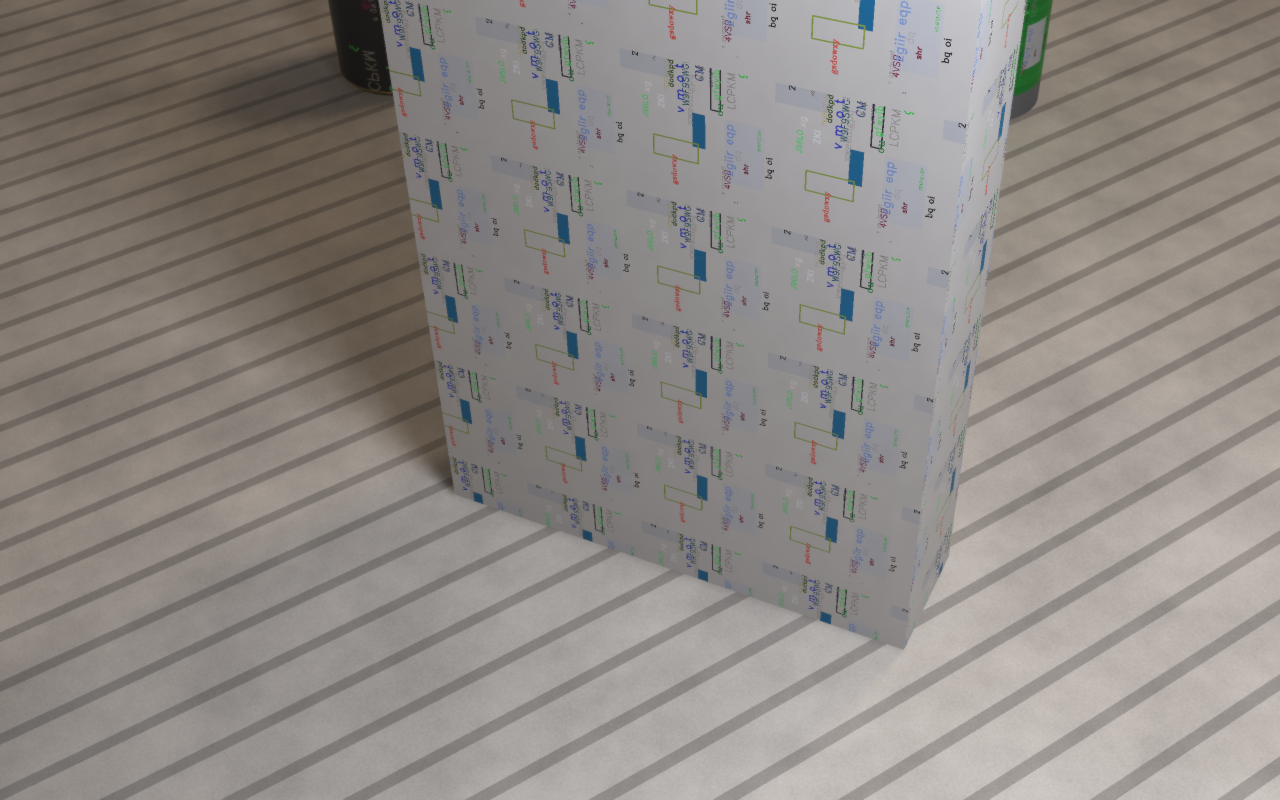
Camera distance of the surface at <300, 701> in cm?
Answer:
about 59.6 cm
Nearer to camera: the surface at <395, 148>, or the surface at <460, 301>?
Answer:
the surface at <460, 301>
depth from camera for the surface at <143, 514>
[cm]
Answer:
about 67.4 cm
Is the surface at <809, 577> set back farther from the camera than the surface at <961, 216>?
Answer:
yep
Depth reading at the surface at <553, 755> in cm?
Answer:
about 57.4 cm
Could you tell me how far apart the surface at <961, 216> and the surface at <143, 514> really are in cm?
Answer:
about 37.8 cm
